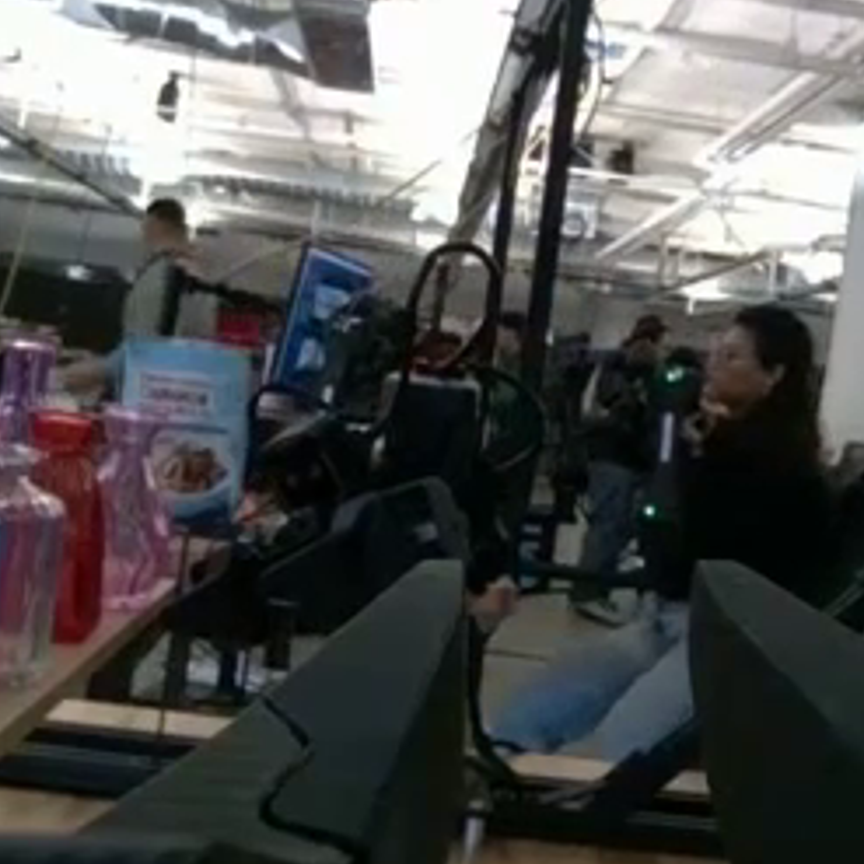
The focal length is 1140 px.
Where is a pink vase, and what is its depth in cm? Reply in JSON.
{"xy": [138, 522], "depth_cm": 64.9}
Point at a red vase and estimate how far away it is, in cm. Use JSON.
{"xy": [68, 435], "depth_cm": 56.4}
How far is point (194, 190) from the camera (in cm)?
437.0
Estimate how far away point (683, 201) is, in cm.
417.1
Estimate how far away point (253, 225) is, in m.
4.235
